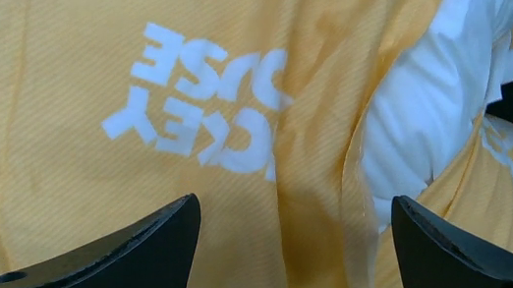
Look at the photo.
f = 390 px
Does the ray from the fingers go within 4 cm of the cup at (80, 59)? I don't see the cup anywhere in the frame.
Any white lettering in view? yes
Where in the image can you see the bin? I can't find the bin in this picture.
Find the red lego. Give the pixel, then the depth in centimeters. I'd need a view that shows the red lego, and this one doesn't.
